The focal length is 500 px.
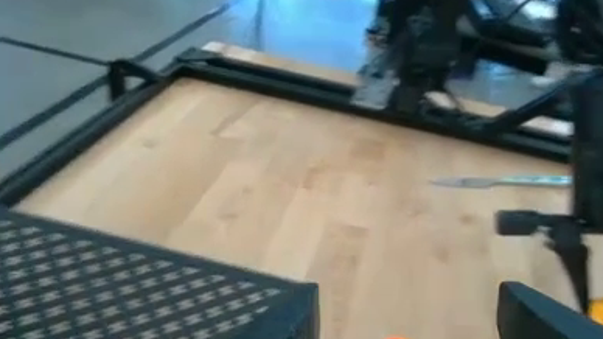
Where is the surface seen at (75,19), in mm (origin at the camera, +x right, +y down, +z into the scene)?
(-1457, -968, 3549)

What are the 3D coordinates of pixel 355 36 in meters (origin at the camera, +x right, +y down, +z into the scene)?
(0.435, -1.042, 4.043)

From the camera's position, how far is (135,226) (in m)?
0.524

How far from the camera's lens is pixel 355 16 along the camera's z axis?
447.5cm

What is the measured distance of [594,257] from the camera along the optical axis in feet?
1.782

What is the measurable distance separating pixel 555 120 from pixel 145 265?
0.815 metres

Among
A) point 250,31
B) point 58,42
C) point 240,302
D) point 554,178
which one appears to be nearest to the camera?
point 240,302

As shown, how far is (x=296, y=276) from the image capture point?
0.486m

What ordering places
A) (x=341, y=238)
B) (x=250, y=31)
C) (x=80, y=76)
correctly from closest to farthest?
(x=341, y=238) → (x=80, y=76) → (x=250, y=31)

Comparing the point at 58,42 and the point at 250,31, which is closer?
the point at 58,42

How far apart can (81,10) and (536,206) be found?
146.80 inches

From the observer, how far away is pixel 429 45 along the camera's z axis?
2.409 feet

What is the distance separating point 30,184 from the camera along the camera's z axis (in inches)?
21.64

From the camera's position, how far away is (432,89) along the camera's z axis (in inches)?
32.33

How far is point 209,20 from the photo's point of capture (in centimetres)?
387.3

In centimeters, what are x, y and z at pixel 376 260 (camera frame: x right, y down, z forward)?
(8.0, 9.6, 51.8)

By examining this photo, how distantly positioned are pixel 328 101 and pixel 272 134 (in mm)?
139

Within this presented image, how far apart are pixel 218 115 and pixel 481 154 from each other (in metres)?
0.395

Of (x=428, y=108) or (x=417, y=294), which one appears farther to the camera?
(x=428, y=108)

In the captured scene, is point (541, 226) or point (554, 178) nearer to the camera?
point (541, 226)

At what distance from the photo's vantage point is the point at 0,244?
11.46 inches

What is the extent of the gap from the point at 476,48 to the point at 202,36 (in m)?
2.748

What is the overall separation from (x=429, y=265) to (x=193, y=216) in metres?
0.256
